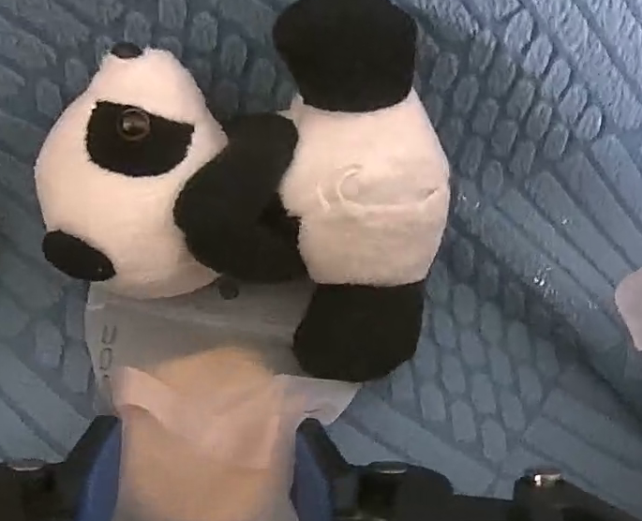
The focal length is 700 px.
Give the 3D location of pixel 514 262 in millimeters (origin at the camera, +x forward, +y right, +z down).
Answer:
(193, 55, 1)

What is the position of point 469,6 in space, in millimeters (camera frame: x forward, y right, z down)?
(149, 35, -56)

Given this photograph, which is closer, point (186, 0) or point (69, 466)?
point (69, 466)

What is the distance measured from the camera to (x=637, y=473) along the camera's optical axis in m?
0.176

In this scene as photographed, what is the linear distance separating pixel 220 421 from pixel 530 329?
9.6 centimetres

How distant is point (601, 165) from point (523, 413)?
7.0cm

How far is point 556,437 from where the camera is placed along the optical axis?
0.581 ft

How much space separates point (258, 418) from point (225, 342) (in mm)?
17

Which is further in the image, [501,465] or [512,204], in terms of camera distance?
[512,204]

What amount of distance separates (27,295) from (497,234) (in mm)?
125

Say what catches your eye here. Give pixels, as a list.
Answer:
- clear packet (201, 424)
- black-and-white plush panda (257, 208)

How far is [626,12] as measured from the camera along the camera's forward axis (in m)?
0.151

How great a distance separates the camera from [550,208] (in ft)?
0.626

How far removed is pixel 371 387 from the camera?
17.2 cm

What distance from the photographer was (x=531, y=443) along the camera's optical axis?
175mm

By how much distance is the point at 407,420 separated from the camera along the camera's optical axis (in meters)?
0.170

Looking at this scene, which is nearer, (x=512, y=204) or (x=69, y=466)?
(x=69, y=466)

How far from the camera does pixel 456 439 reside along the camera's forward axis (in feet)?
0.559
